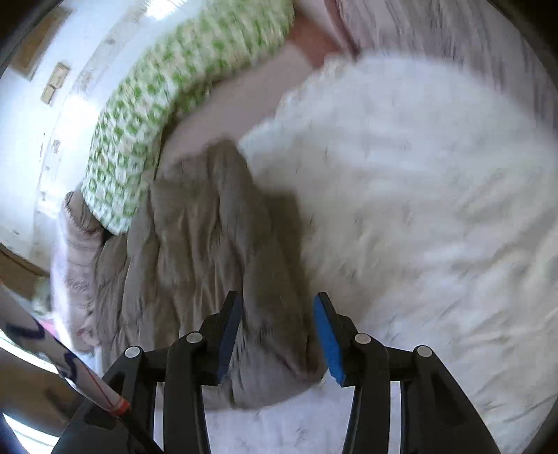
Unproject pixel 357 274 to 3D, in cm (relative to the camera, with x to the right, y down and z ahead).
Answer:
(6.8, 2.8, 16.8)

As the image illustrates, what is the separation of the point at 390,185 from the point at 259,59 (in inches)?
15.26

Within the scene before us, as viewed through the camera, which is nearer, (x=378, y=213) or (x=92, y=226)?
(x=378, y=213)

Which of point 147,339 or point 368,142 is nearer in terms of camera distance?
point 147,339

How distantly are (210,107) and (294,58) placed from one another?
21.3cm

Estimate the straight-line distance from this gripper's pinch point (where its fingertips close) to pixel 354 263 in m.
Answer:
0.081

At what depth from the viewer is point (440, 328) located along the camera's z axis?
0.108 m

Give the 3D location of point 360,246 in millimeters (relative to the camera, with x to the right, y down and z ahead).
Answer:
(74, 5, 176)

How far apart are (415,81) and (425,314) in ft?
1.047

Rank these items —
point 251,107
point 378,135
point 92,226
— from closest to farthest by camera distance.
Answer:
1. point 378,135
2. point 251,107
3. point 92,226

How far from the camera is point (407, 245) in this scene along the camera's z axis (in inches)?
5.95

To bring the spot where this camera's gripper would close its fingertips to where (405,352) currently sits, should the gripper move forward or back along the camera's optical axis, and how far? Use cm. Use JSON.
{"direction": "back", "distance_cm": 6.1}

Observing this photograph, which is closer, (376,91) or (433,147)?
(433,147)

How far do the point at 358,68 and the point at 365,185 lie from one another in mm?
299

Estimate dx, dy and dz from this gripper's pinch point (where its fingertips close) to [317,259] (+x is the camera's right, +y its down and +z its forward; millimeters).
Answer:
(38, -19, 67)

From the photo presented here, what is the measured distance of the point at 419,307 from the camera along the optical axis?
0.413 ft

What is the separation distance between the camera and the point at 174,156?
16.86 inches

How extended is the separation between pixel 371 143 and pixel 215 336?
0.243 m

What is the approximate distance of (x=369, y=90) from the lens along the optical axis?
250 millimetres

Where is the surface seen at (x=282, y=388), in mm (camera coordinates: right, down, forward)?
(5, 107, 128)

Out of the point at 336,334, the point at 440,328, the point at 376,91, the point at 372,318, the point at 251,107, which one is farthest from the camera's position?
the point at 251,107

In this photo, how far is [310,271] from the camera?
0.195 m

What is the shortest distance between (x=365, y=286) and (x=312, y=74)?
43.6 cm

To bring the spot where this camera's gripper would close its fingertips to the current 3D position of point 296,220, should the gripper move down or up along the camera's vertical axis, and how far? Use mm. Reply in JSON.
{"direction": "up", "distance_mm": 58}

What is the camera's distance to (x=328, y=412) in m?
0.127

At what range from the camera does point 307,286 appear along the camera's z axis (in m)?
0.190

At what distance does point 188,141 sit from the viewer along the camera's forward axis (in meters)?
0.419
